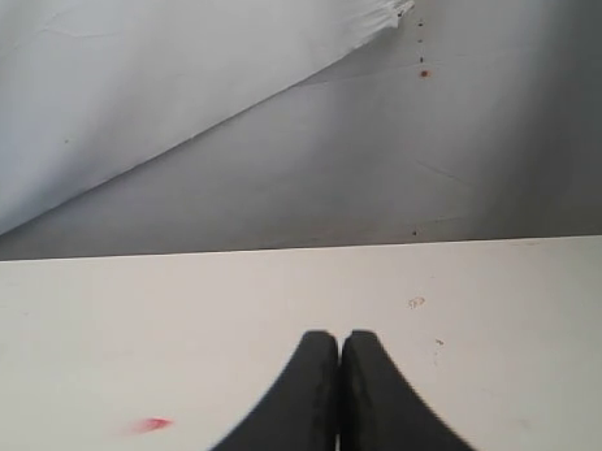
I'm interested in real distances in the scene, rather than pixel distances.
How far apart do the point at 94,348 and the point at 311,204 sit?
472 millimetres

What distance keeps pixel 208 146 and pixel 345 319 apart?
0.45 m

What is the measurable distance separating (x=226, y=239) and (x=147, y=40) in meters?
0.30

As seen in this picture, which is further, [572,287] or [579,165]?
[579,165]

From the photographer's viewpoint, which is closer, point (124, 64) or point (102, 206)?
point (124, 64)

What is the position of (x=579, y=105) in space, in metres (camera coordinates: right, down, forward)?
(0.391, -0.168, 0.890)

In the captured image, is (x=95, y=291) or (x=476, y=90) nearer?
(x=95, y=291)

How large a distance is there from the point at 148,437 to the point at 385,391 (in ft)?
1.27

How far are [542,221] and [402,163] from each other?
0.23m

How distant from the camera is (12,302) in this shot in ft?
2.10

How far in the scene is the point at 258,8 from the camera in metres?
0.84

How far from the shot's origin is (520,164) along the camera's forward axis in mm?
929

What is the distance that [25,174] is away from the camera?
3.029ft

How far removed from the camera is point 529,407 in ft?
1.42

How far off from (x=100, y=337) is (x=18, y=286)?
156mm

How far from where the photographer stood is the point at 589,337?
1.656ft

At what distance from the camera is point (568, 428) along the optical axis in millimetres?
414

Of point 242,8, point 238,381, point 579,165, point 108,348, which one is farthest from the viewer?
point 579,165

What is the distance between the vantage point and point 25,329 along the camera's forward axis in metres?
0.59

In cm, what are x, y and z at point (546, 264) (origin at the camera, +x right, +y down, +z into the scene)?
(24.2, 3.8, 62.3)

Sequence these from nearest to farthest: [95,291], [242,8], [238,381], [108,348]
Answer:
[238,381] → [108,348] → [95,291] → [242,8]

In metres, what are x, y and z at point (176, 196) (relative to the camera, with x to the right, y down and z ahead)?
(-0.182, -0.042, 0.950)

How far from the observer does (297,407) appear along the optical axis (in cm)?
8.6
